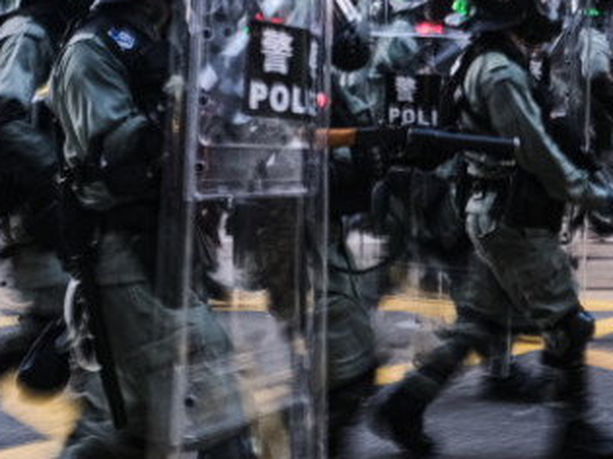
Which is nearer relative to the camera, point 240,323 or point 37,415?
point 240,323

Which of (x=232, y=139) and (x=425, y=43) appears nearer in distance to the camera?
(x=232, y=139)

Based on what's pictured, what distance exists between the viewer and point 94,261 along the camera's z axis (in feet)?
11.2

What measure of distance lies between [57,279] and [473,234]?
1416mm

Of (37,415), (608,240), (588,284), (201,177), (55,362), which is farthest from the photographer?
(608,240)

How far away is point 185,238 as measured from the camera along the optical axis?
310 centimetres

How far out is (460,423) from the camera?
217 inches

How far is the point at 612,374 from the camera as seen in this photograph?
6.20 meters

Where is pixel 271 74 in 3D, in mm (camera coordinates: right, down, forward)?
(-77, -339, 3191)

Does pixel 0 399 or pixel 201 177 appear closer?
pixel 201 177

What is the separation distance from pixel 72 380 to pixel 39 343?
0.77ft

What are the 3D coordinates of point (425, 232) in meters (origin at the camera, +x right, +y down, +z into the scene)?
(0.50, 0.01, 6.08)

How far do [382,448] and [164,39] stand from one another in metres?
2.23

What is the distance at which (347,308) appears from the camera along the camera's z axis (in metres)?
4.15

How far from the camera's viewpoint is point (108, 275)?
11.1 feet

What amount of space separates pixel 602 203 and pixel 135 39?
1865mm

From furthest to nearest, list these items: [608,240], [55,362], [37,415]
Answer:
1. [608,240]
2. [37,415]
3. [55,362]

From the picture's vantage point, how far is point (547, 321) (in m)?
4.68

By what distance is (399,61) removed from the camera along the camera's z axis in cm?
624

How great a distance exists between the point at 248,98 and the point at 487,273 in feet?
7.02

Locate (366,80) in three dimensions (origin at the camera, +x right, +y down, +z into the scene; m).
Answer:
(0.27, -0.67, 6.49)

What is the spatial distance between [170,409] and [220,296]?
35cm

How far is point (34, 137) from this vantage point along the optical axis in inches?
190
